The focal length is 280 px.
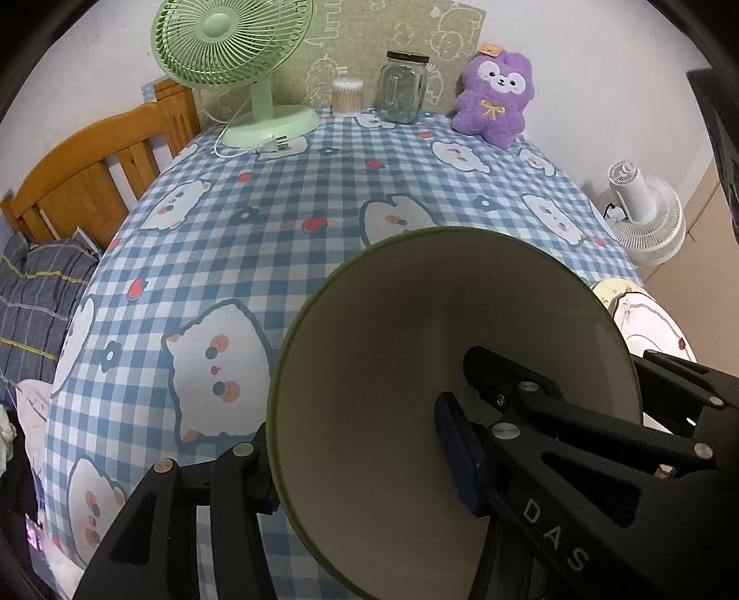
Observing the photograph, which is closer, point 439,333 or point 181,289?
point 439,333

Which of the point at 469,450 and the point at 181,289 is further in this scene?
the point at 181,289

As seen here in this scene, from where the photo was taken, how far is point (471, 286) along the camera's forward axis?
10.7 cm

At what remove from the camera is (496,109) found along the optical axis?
0.357m

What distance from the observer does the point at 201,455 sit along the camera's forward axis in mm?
137

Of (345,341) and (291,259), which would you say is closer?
(345,341)

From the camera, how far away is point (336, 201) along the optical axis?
26.6cm

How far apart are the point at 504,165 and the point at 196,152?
0.494 metres

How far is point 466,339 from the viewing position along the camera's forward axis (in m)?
0.117

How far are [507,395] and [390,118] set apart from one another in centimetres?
49.9

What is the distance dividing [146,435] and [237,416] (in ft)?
0.247

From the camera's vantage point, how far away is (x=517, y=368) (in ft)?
0.306

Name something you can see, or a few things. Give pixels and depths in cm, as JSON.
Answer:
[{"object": "green-rimmed bowl", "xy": [415, 360], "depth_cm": 11.5}, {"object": "blue checked cloth", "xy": [276, 258], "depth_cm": 22.1}]

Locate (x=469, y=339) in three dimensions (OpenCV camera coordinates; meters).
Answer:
(0.041, 0.007, 0.117)

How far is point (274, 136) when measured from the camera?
1.090 ft

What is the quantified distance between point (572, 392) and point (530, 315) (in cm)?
3.9

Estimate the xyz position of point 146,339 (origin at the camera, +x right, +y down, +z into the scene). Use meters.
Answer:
(-0.178, 0.013, 0.171)

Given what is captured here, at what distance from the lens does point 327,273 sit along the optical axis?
0.706 feet
